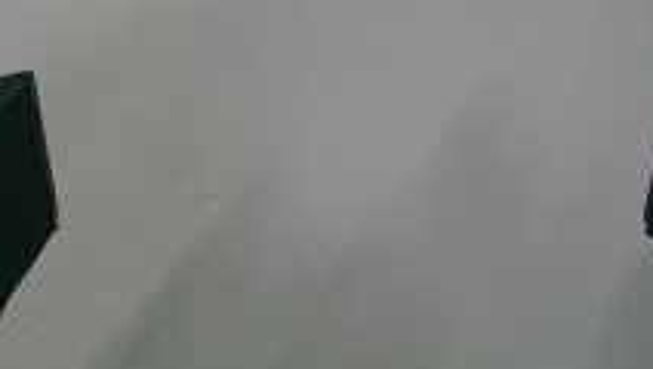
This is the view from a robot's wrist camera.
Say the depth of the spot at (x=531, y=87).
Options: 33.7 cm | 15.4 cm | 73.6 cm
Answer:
15.4 cm
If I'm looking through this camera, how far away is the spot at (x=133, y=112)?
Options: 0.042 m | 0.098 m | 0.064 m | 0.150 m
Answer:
0.150 m
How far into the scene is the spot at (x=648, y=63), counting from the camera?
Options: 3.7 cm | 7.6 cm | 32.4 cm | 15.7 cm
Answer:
15.7 cm
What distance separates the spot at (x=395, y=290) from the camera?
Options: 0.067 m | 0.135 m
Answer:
0.135 m
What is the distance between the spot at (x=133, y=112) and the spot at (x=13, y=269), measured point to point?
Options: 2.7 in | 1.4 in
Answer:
2.7 in
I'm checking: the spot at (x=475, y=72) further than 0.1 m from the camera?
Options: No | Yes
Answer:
Yes
